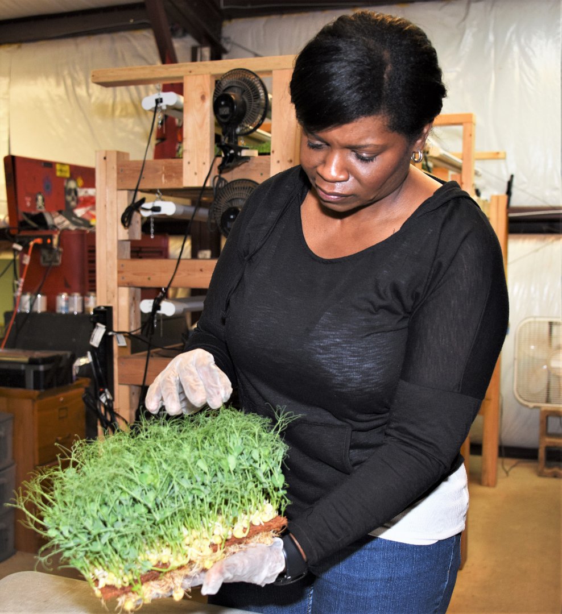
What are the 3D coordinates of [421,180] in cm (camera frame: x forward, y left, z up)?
(118, -25, 23)

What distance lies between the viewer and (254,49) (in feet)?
18.0

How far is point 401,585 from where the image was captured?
116cm

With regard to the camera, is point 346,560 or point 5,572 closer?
point 346,560

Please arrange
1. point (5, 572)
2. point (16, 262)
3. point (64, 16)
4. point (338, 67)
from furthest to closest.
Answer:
point (64, 16) → point (16, 262) → point (5, 572) → point (338, 67)

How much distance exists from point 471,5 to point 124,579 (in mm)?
5087

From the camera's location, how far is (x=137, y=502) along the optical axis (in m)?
0.97

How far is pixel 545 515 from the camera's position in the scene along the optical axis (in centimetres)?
414

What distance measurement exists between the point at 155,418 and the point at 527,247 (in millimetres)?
4347

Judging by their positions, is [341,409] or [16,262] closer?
[341,409]

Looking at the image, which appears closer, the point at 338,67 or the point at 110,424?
the point at 338,67

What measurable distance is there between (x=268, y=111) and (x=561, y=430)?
361cm

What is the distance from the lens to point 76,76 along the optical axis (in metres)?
5.79

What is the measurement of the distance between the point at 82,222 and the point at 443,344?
13.0 feet

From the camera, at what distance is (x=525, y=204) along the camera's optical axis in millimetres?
5012

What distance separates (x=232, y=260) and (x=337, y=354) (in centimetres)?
32

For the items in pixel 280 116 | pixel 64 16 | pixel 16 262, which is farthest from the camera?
pixel 64 16

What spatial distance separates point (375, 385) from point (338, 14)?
15.7 ft

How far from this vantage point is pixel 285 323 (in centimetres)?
114

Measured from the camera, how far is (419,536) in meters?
1.16

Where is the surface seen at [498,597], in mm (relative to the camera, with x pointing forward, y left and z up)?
(3064, -1018, -1365)

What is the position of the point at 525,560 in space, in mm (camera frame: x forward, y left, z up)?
(3500, -1312, -1360)

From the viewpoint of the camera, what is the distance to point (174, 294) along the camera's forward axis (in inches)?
215
